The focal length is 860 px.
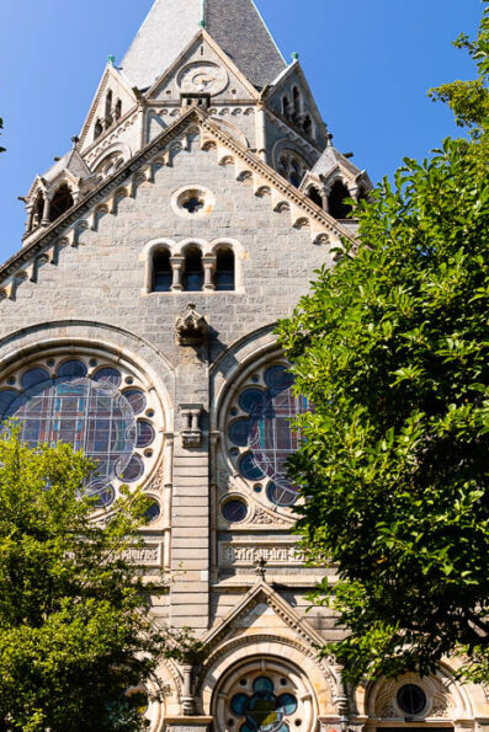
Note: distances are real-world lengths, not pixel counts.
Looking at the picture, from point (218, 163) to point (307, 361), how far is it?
15496 mm

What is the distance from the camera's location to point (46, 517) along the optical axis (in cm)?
1565

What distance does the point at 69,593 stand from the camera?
15280 millimetres

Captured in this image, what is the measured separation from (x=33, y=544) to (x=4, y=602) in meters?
1.12

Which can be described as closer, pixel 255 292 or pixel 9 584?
pixel 9 584

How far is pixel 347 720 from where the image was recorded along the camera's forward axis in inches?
780

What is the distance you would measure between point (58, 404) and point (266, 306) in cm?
666

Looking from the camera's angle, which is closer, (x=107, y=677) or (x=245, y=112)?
(x=107, y=677)

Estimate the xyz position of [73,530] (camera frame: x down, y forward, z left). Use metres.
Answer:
(3.12, 15.97, 3.23)

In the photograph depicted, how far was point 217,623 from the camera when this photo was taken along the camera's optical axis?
20.6 m

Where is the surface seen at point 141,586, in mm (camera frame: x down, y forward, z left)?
(4272, 16414, 2006)

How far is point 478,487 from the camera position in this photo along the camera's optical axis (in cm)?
1128

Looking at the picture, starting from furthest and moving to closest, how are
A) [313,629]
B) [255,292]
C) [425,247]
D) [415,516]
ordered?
1. [255,292]
2. [313,629]
3. [425,247]
4. [415,516]

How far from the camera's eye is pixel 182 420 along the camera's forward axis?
75.9 feet

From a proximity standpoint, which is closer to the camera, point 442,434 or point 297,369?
point 442,434

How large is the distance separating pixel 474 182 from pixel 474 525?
526cm

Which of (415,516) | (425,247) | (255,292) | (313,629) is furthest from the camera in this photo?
(255,292)

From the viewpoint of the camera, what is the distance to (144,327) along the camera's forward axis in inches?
978

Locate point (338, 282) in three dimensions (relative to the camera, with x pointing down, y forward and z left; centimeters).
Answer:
(-142, 1469, -159)

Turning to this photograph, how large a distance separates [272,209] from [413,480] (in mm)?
16516

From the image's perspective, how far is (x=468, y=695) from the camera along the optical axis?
20405 millimetres

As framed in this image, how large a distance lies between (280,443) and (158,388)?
3728 millimetres

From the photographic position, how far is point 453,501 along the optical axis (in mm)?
10945
